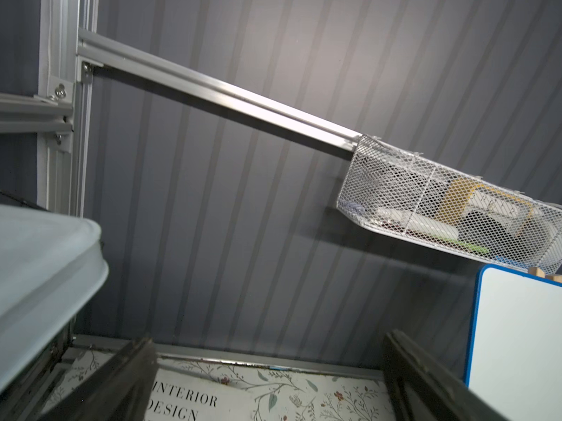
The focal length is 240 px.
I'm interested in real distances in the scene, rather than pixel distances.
* **straight-line distance the point at (89, 401) to the point at (445, 198):** 467mm
* **the point at (83, 169)-to-point at (445, 198) depth gap:** 52mm
* **the point at (89, 401) camera range:** 59mm
* **the point at (423, 77) camera range:** 406mm
* **the point at (190, 248) depth:** 422mm
